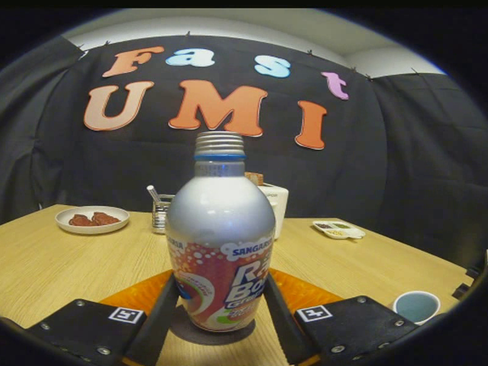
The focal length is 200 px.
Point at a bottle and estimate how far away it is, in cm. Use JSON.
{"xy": [222, 214], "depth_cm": 9.4}
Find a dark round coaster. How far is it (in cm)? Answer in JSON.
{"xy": [224, 339], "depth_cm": 14.7}
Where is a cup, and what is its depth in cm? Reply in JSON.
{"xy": [159, 217], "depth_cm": 45.0}
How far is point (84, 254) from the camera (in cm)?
29.4
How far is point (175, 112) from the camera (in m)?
0.657
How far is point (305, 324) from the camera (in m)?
0.062
